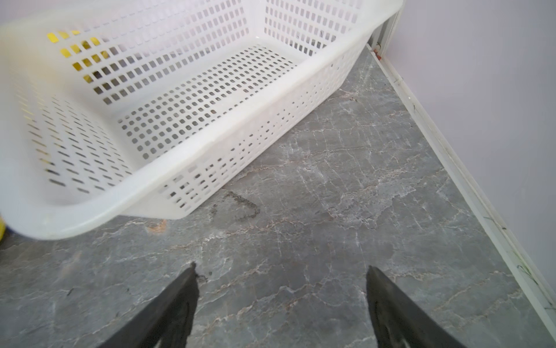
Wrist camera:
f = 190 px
nearer item, the white plastic basket at x=180, y=157 vs the surface at x=151, y=63: The white plastic basket at x=180, y=157.
3D distance between the white plastic basket at x=180, y=157 and the surface at x=470, y=224: 10.0 inches.
more remote of the surface at x=210, y=293 and the surface at x=171, y=30: The surface at x=171, y=30.
more distant of the surface at x=228, y=47 / the surface at x=470, y=224: The surface at x=228, y=47.
camera-to-surface at x=355, y=90 distance: 11.6 inches.
the surface at x=409, y=266 z-depth: 6.6 inches.
